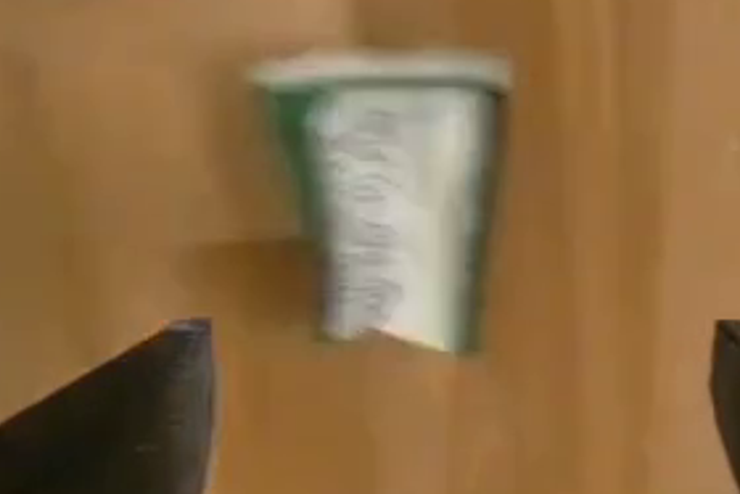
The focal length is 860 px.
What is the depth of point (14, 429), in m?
0.076
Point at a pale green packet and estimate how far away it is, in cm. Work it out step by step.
Position in the image: (384, 114)
Edge pixels: (358, 335), (384, 54)
Size in pixels = sqrt((384 - 358)**2 + (335 - 54)**2) = 282 px
True size ~ 4.7 cm
Distance = focal length * true size / size in pixels = 860 * 4.7 / 282 = 14.3 cm
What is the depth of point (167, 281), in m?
0.153
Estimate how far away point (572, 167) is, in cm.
14.6
